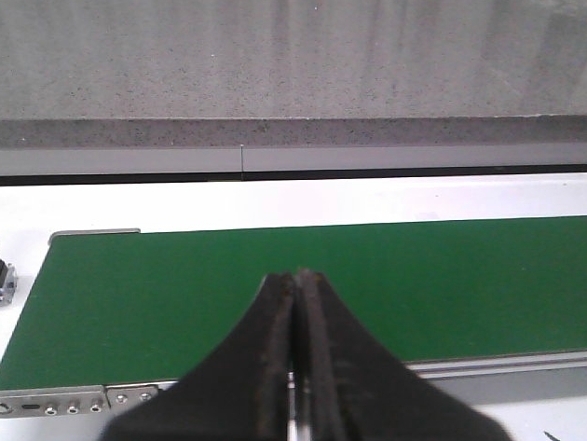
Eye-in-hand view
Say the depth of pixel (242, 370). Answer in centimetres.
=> 7.3
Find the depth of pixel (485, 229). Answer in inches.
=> 17.6
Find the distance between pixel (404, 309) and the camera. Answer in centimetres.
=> 37.2
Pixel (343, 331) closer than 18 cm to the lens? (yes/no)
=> Yes
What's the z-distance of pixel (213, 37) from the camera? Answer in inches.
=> 28.4
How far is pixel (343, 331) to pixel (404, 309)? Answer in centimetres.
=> 30.0
